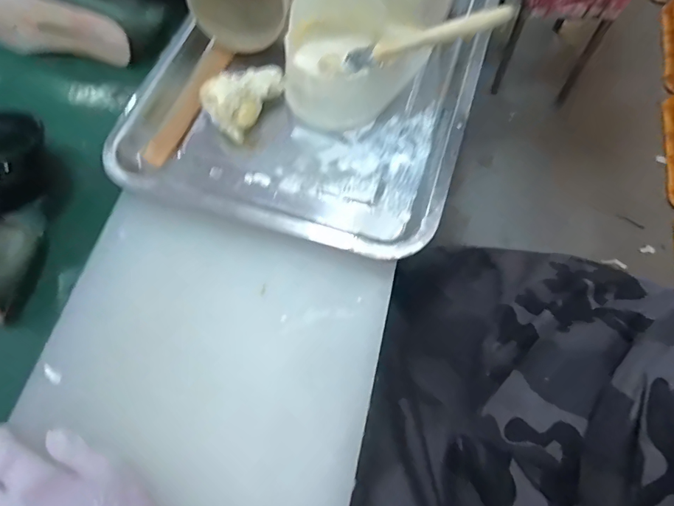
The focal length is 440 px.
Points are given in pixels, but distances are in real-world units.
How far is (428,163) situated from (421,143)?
24 millimetres

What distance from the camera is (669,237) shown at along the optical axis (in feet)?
3.908

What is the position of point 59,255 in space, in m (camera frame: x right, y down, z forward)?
(-0.262, 0.002, 0.416)

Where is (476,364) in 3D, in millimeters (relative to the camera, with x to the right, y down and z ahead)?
(131, 104, 412)

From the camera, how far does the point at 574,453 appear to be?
1.003ft

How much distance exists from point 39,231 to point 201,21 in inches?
9.76

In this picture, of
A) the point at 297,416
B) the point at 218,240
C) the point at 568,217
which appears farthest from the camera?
the point at 568,217

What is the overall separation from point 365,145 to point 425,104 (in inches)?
2.85

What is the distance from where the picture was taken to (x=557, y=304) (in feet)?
1.378

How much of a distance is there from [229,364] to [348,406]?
9.3 cm

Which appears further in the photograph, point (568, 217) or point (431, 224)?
point (568, 217)

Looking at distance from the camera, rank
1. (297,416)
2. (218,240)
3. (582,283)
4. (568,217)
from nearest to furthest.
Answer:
(297,416) → (218,240) → (582,283) → (568,217)

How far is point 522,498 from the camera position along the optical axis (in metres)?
0.307

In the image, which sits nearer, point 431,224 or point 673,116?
point 431,224

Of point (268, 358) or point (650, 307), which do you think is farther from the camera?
point (650, 307)

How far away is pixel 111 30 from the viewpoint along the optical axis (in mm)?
481

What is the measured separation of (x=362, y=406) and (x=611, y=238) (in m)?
1.162

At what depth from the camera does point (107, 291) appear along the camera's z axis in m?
0.348

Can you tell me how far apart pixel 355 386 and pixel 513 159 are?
3.733 feet

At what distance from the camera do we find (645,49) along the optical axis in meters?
1.384

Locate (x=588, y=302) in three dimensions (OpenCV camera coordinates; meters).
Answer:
(0.241, 0.047, 0.423)

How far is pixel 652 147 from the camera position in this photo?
1.592 m

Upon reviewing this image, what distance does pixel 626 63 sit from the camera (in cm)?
144.6
